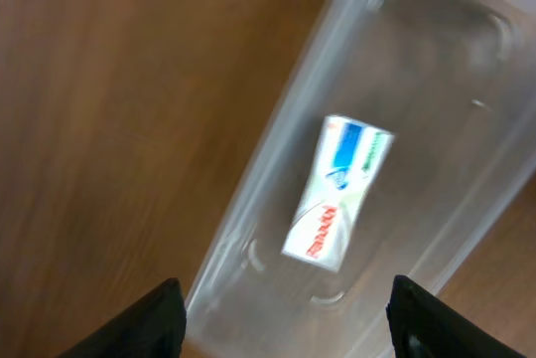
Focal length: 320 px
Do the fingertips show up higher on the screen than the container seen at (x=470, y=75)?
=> no
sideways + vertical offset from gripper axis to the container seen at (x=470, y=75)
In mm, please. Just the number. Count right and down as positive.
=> (+140, -36)
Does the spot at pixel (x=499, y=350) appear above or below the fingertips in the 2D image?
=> below
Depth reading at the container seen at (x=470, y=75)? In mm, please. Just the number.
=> 247
